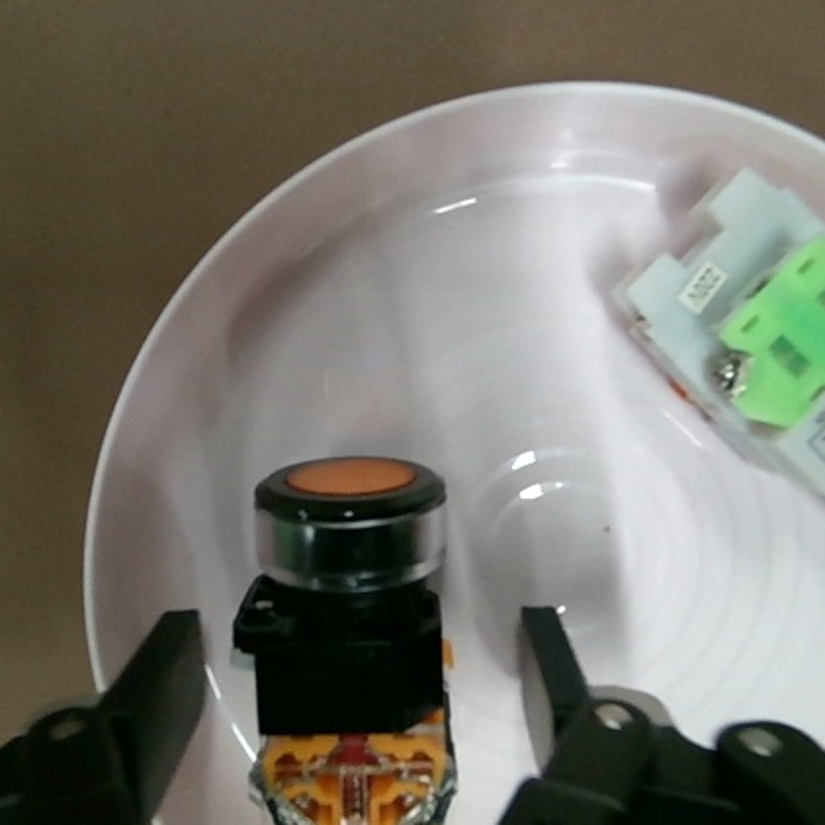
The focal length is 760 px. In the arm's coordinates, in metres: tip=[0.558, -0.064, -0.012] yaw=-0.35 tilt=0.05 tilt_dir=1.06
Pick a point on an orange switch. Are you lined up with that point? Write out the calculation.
Orange switch: at (348, 642)
Spot straight below the gripper: (359, 638)
Offset right in the picture ≈ 0.000 m
Offset up in the picture ≈ 0.015 m
Picture right, in the arm's axes = (cos(yaw), sin(yaw)) = (cos(-0.35), sin(-0.35)) = (0.939, -0.343)
Picture up, in the arm's axes = (-sin(yaw), cos(yaw)) = (0.343, 0.939)
Move = offset right * picture right + offset up * picture up = 0.000 * (0.939, -0.343) + 0.015 * (0.343, 0.939) = (0.005, 0.014) m
Target = tip + move = (0.558, -0.064) + (0.005, 0.014) = (0.563, -0.050) m
Distance to move = sqrt(0.005^2 + 0.014^2) = 0.015 m
Lined up (within 0.02 m)? 0.015 < 0.02, so yes
